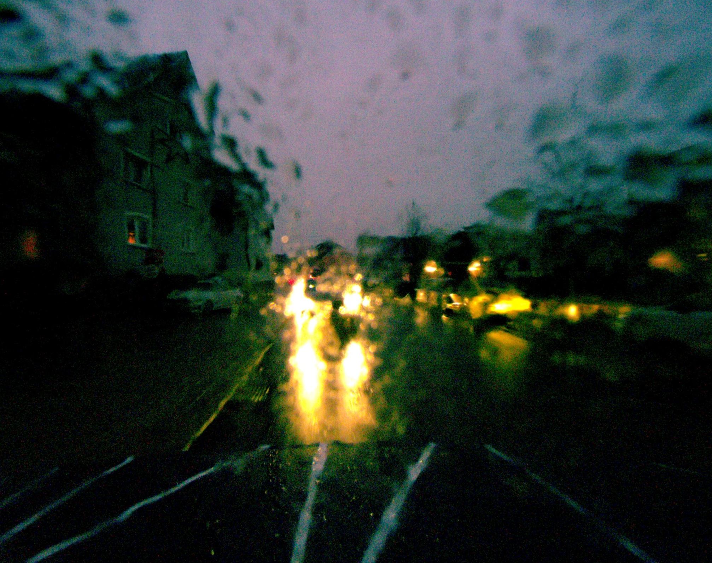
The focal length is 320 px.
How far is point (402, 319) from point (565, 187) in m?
6.78

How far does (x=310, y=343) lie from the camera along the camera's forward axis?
850 centimetres

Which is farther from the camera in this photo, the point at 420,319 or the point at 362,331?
the point at 420,319

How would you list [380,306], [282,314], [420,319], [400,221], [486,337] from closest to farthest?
[486,337] → [420,319] → [282,314] → [380,306] → [400,221]

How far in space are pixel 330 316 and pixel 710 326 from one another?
7.75 m

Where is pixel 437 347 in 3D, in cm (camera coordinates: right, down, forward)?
(186, 157, 785)

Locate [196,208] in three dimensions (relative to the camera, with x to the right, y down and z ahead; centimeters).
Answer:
(-817, -367, 1561)

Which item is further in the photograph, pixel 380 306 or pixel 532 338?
pixel 380 306

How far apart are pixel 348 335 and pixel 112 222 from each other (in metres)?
8.88

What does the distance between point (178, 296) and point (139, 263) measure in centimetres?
190

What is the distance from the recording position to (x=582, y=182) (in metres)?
8.84

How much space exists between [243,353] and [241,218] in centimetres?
1808

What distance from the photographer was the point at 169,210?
1328 centimetres

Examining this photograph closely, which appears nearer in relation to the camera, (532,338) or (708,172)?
(532,338)

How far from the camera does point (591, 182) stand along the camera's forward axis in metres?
9.10

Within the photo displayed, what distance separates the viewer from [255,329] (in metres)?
10.2

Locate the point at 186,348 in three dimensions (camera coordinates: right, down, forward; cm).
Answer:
(-407, 158, 727)

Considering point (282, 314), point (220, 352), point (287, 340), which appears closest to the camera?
point (220, 352)

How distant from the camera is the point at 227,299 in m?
14.0

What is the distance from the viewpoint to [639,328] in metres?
6.46

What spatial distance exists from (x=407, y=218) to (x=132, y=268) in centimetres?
1713

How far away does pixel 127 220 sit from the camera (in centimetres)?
1090

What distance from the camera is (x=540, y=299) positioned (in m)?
15.8
